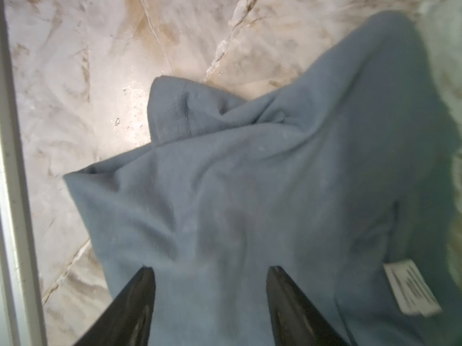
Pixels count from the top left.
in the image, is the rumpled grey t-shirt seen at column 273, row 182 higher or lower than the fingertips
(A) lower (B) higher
(B)
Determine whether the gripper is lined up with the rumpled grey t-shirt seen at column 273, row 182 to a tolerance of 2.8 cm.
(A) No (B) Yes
(A)
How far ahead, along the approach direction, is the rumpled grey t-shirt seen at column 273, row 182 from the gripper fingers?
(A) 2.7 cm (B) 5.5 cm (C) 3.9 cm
(B)
